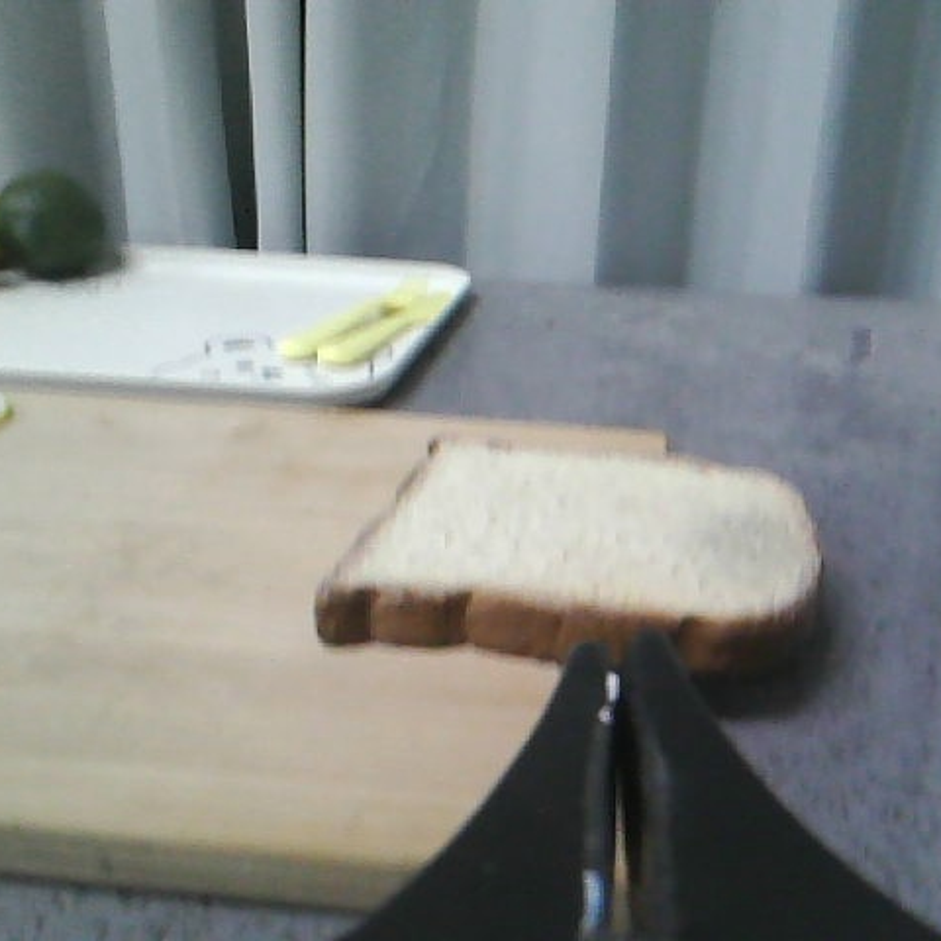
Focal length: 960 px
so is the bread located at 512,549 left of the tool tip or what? yes
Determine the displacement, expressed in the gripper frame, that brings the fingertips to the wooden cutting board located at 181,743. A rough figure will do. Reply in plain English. Head 10 cm to the left, 7 cm down and 9 cm forward.
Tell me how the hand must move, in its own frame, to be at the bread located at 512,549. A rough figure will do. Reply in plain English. The fingertips will meet the bread located at 512,549 after a gripper-frame move of 3 cm to the left, 6 cm down and 16 cm forward.
